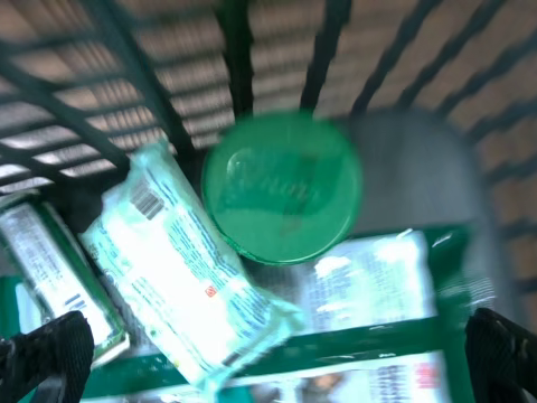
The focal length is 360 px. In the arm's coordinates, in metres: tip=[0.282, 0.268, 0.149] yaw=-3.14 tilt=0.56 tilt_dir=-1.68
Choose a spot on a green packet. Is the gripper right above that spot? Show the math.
Green packet: at (22, 218)
Going straight down, the gripper lands at: (265, 280)
Error right in the image ~ -0.125 m
Error up in the image ~ 0.033 m
Image right, in the arm's axes = (cos(yaw), sin(yaw)) = (cos(-3.14), sin(-3.14)) = (-1.000, -0.002)
Image up, in the arm's axes = (-sin(yaw), cos(yaw)) = (0.002, -1.000)
Move = error right * image right + error up * image up = -0.125 * (-1.000, -0.002) + 0.033 * (0.002, -1.000) = (0.125, -0.033) m
New position = tip + move = (0.282, 0.268) + (0.125, -0.033) = (0.407, 0.235) m
Length of the move = sqrt(0.125**2 + (-0.033)**2) = 0.129 m
Lined up (within 0.02 m)? 0.129 >= 0.02, so no
